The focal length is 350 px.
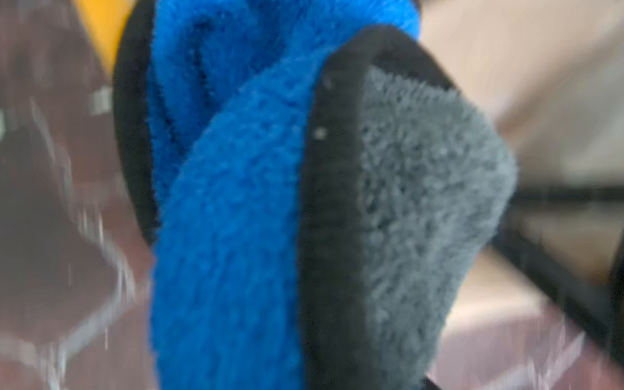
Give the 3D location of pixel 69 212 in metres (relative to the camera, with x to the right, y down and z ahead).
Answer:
(-0.114, 0.007, 0.158)

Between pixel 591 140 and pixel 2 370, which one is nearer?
pixel 2 370

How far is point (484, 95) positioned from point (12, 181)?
23.5cm

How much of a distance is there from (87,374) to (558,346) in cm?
24.5

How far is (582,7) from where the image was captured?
18.5 cm

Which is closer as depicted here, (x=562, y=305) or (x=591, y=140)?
(x=562, y=305)

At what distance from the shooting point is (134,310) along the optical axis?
169 mm

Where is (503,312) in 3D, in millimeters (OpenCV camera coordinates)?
(102, 58, 201)

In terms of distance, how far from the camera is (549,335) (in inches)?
8.14

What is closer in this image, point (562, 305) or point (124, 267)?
point (562, 305)

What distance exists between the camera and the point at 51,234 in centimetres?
15.8

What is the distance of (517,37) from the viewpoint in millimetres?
181

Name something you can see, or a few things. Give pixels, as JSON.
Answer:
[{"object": "blue cloth", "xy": [230, 189]}]

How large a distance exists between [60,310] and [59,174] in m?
0.060

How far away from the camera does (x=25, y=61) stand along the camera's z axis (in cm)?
14.5

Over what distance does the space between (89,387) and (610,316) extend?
0.714 ft

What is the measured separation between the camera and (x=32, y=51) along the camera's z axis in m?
0.145

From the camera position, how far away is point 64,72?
0.149m
